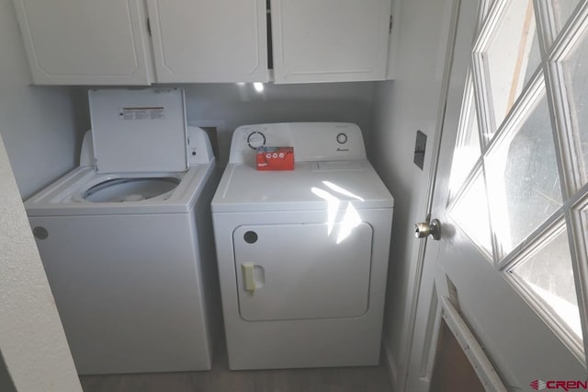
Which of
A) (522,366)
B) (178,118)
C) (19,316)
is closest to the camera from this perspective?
(19,316)

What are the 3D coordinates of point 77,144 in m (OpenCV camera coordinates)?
(-1.16, -0.27, 2.01)

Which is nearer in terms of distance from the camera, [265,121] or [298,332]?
[298,332]

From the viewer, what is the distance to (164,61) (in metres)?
1.60

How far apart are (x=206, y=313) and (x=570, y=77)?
1.60 metres

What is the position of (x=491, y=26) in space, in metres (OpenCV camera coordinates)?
(0.44, -0.38, 0.84)

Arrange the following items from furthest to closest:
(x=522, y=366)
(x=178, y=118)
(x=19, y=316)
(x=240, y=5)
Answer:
(x=178, y=118) → (x=240, y=5) → (x=522, y=366) → (x=19, y=316)

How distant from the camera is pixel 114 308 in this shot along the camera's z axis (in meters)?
1.66

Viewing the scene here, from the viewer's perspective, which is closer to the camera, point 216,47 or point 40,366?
point 40,366

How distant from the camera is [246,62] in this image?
5.29 feet

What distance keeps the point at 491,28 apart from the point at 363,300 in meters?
1.20

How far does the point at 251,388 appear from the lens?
5.81ft

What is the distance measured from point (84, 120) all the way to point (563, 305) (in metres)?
2.22

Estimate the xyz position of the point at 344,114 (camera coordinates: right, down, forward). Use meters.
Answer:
(0.29, -0.46, 2.14)

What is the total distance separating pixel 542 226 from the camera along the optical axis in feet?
2.21

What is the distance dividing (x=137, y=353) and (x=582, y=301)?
1786 millimetres

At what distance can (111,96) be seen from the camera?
1.85 meters

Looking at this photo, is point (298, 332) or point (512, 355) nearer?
point (512, 355)

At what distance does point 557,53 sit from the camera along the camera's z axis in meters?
0.62

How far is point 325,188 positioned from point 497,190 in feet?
2.70

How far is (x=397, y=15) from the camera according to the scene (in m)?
1.55

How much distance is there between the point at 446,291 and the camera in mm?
1067

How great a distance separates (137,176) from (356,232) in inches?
45.3
